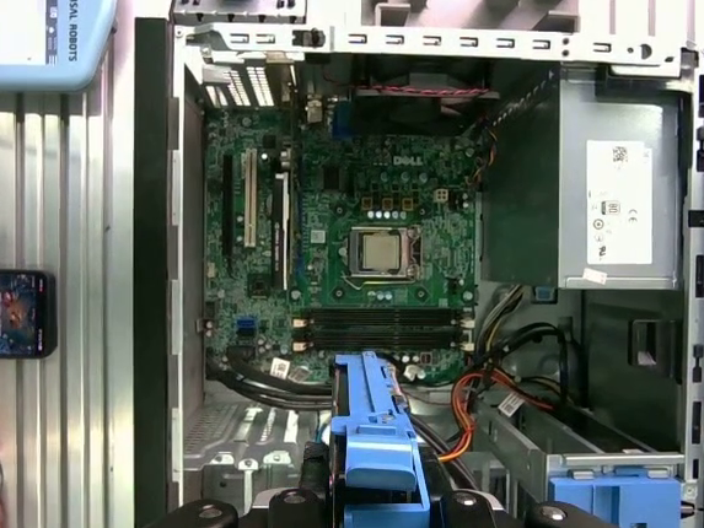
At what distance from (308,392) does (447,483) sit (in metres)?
0.25

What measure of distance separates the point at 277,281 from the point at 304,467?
0.24 meters

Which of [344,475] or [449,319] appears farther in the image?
[449,319]

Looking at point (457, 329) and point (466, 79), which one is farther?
point (457, 329)

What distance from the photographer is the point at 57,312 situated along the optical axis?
43.8 centimetres

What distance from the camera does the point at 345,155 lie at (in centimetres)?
44.1

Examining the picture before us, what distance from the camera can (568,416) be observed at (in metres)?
0.41

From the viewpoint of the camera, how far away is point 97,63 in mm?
408

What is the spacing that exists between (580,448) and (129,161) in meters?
0.45

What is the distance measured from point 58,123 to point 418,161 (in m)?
0.33

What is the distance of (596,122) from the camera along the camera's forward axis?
310mm

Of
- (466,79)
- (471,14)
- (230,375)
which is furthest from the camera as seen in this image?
(471,14)

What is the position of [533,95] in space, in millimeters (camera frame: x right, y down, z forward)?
(128, -119, 346)

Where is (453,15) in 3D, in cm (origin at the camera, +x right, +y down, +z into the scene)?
(9.5, -23.2, 45.7)

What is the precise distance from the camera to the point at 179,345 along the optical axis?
28.2 cm

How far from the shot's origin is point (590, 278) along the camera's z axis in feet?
1.01

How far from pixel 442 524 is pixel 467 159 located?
386 millimetres

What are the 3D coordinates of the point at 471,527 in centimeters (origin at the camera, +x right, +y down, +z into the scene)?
(2.4, 5.3, 9.7)

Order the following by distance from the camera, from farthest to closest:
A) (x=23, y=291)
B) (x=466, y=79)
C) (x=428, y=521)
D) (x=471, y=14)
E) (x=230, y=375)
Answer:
1. (x=471, y=14)
2. (x=23, y=291)
3. (x=230, y=375)
4. (x=466, y=79)
5. (x=428, y=521)

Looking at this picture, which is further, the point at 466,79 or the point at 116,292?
the point at 116,292

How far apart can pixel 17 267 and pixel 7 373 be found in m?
0.10

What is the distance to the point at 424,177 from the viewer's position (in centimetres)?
43.7

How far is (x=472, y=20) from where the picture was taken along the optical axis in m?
0.46
